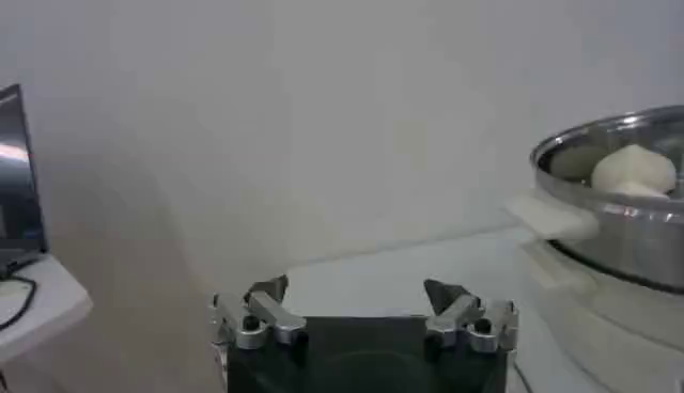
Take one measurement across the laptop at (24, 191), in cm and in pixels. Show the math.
Actual span ≈ 23.7 cm
Edge pixels: (24, 110), (24, 263)
Span in pixels = 263 − 110 = 153 px
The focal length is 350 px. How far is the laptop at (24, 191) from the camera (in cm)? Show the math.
Depth = focal length × actual span ÷ span in pixels = 350 × 23.7 ÷ 153 = 54.2 cm
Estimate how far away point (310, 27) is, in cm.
60.1
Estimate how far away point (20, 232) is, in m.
0.575
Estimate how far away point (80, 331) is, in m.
0.914
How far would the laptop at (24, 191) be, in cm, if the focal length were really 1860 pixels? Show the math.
Depth = focal length × actual span ÷ span in pixels = 1860 × 23.7 ÷ 153 = 288.1 cm
